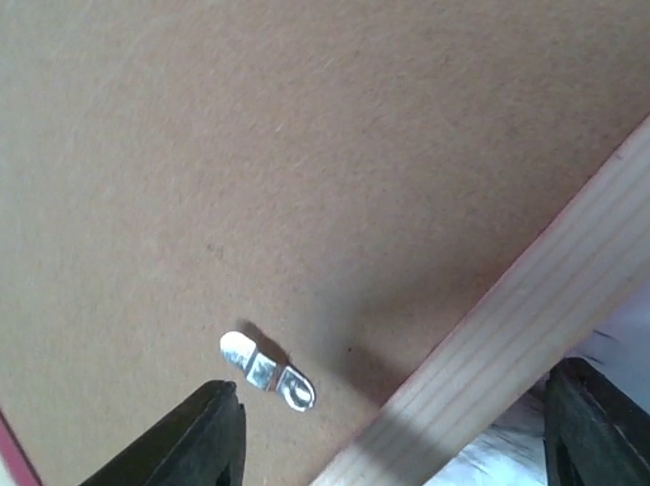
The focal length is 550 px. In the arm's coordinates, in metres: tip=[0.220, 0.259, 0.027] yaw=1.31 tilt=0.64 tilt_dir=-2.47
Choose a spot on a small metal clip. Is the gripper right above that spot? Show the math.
Small metal clip: pixel (293, 387)
Spot straight below the gripper: (386, 399)
Error right in the picture ≈ -0.031 m
Error up in the picture ≈ -0.008 m (measured in the arm's xy plane; from this camera angle, the point appears above the landing spot)
Picture right, in the arm's axes = (cos(yaw), sin(yaw)) = (cos(1.31), sin(1.31)) = (0.258, 0.966)
Picture up, in the arm's axes = (-sin(yaw), cos(yaw)) = (-0.966, 0.258)
Move = error right * picture right + error up * picture up = -0.031 * (0.258, 0.966) + (-0.008) * (-0.966, 0.258) = (0.000, -0.032) m
Goal = tip + move = (0.220, 0.259) + (0.000, -0.032) = (0.220, 0.227) m
Length of the move = sqrt(0.000^2 + (-0.032)^2) = 0.032 m
Lined up (within 0.02 m)? 0.032 >= 0.02, so no
